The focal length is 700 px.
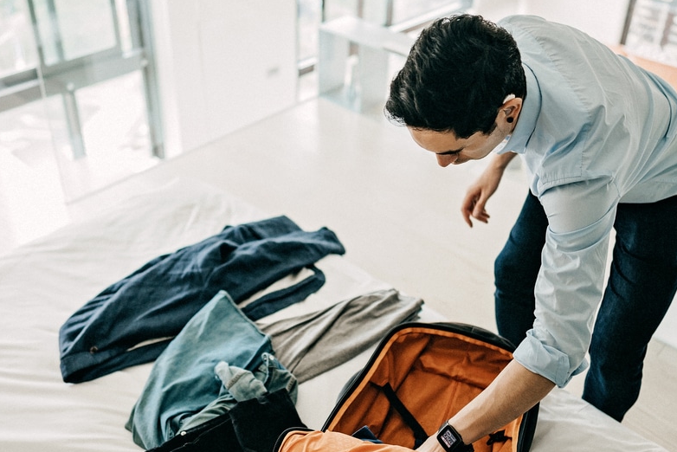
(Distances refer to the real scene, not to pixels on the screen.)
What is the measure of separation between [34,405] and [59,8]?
5.70ft

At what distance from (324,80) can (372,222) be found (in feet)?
3.48

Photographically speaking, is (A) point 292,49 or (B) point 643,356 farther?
(A) point 292,49

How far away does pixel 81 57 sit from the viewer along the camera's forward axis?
8.92 ft

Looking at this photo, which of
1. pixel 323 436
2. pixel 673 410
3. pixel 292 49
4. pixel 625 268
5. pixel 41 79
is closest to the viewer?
pixel 323 436

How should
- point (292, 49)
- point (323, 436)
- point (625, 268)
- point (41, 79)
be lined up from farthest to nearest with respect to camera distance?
point (292, 49), point (41, 79), point (625, 268), point (323, 436)

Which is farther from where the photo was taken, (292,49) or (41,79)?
(292,49)

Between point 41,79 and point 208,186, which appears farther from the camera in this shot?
point 41,79

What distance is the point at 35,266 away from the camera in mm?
1744

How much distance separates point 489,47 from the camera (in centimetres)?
96

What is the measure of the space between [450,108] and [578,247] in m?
0.29

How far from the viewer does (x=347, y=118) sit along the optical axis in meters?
3.27

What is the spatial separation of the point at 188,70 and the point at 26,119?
2.97 feet

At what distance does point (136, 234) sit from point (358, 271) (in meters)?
0.62

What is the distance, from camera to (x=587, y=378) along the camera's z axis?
159 cm

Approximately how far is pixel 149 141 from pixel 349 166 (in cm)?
92

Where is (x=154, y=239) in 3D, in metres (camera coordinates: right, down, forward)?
(-0.50, 0.04, 1.88)

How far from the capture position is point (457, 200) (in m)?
2.75

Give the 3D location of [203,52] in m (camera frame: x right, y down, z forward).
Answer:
(-0.60, -0.76, 3.06)

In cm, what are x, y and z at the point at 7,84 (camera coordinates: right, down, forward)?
(-162, -69, 338)

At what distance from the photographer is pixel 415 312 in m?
1.63

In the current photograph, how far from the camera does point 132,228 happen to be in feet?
6.25

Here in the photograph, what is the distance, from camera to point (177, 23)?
2919mm
